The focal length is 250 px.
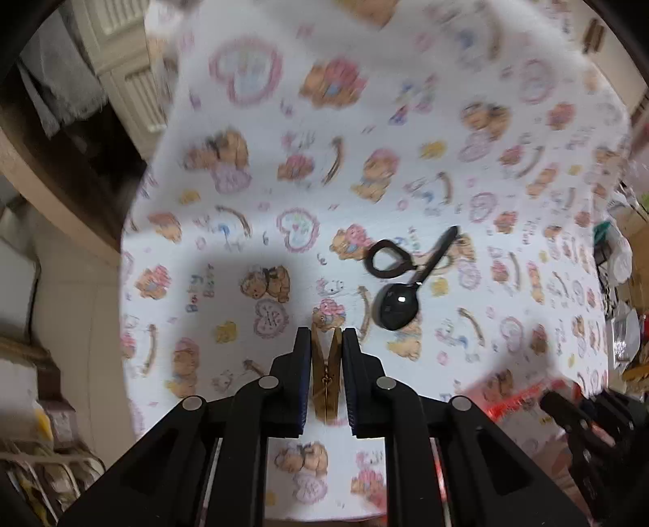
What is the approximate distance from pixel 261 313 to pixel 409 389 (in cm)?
12.4

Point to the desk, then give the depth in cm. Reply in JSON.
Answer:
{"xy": [507, 195], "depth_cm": 17.6}

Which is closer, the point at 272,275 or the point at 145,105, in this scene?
the point at 272,275

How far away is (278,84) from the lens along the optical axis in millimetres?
93

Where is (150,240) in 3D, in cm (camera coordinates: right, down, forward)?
(-15.2, -2.7, 18.1)

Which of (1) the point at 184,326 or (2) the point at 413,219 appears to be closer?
(1) the point at 184,326

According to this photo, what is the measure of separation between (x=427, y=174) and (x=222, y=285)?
6.88 inches

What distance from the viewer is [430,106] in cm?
11.2

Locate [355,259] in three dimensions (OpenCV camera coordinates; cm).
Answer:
(2.5, -0.8, 19.1)

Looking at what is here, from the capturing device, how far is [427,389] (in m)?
0.157

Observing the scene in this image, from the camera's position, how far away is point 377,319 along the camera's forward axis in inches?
6.90

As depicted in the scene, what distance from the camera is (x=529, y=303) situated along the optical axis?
185 millimetres

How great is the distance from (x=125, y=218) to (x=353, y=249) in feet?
3.088

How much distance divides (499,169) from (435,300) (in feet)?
0.399

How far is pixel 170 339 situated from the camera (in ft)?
0.522

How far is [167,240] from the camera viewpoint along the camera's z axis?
18.6cm

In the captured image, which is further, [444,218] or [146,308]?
[444,218]

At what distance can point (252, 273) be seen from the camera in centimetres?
18.3

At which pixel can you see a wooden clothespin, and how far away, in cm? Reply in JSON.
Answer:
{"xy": [325, 377], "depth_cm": 12.1}
